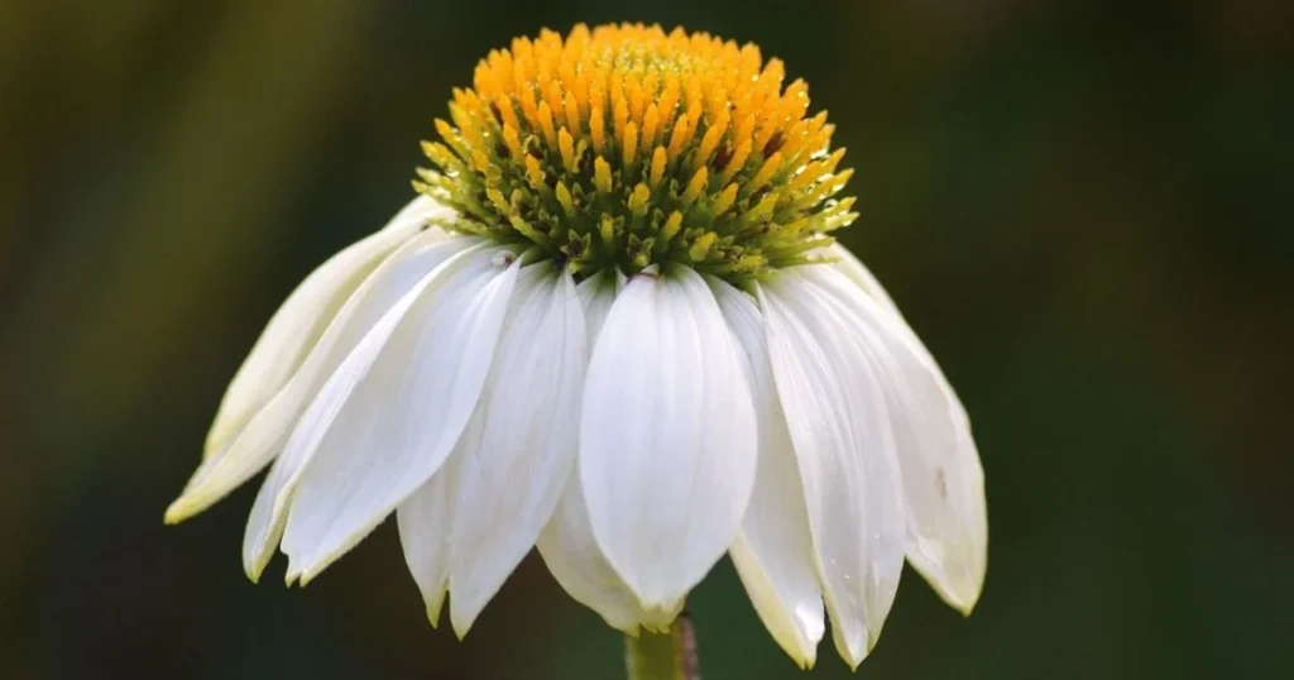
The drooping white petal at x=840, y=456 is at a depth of 125 millimeters.
